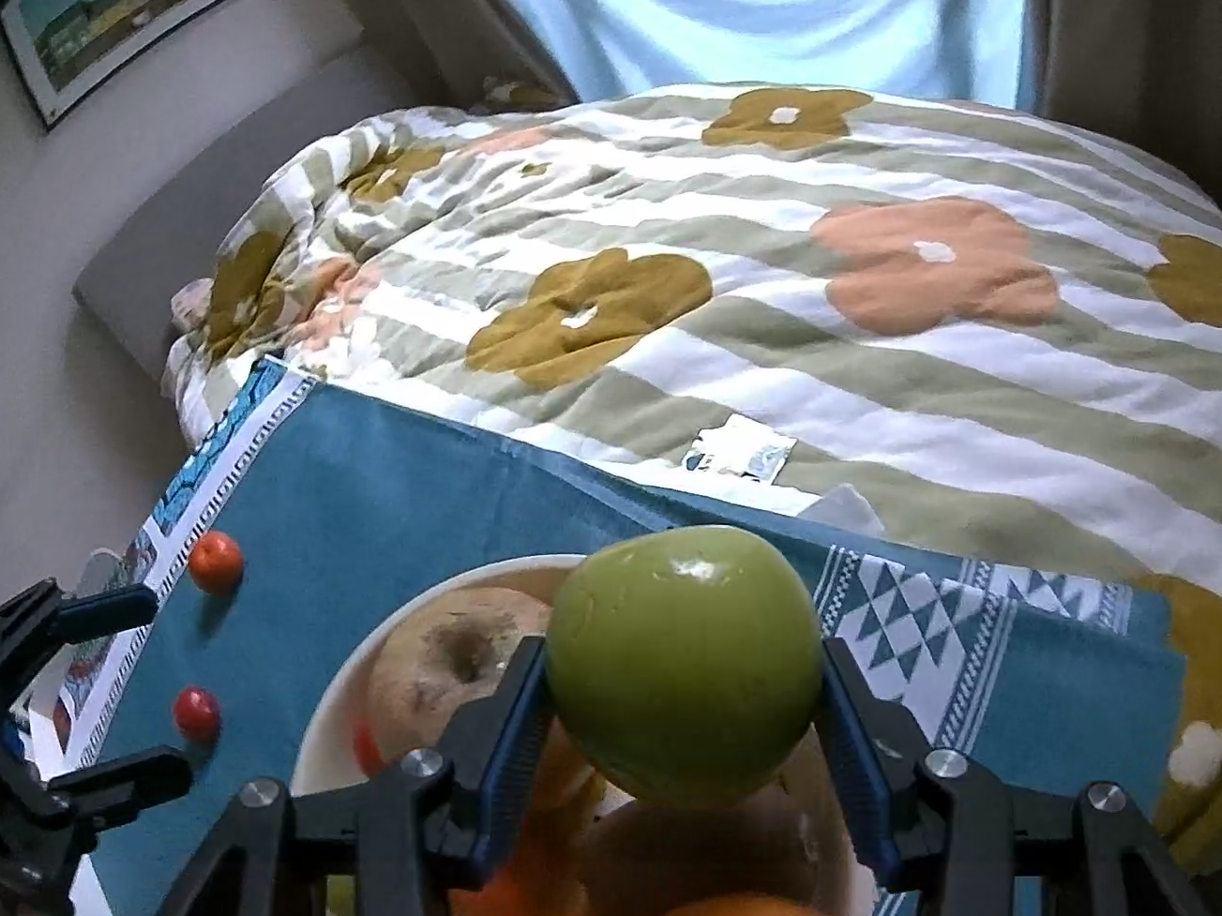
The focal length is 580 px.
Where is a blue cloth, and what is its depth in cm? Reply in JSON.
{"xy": [783, 15], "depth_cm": 92.7}
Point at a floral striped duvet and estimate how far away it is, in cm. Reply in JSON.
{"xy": [1003, 323], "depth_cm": 47.8}
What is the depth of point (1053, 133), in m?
0.607
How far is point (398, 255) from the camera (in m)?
0.891
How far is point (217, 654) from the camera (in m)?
0.248
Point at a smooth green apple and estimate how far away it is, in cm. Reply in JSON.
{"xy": [685, 653], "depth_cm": 8.7}
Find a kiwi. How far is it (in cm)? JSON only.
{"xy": [648, 862], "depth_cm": 12.5}
